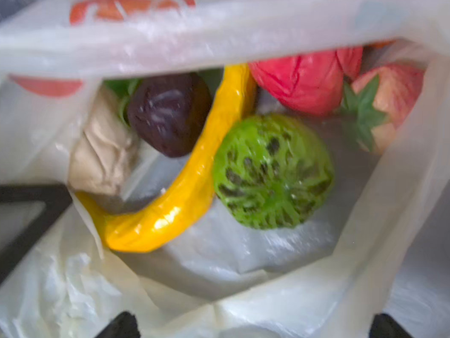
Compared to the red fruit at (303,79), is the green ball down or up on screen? down
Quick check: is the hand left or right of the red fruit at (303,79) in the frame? left
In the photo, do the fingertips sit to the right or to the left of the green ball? left
